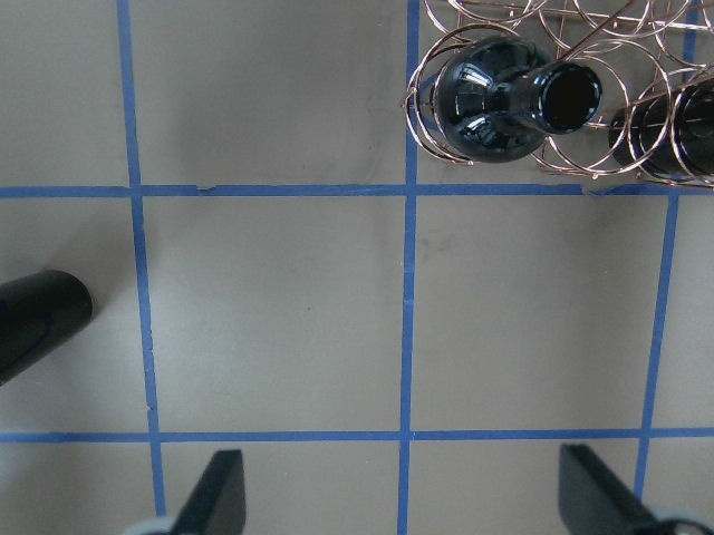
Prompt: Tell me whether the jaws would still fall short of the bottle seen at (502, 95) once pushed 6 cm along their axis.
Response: Yep.

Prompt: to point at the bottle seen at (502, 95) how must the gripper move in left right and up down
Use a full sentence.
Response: For a straight-on approach to the bottle seen at (502, 95), shift the end effector 5.8 cm to the right and 13.5 cm up.

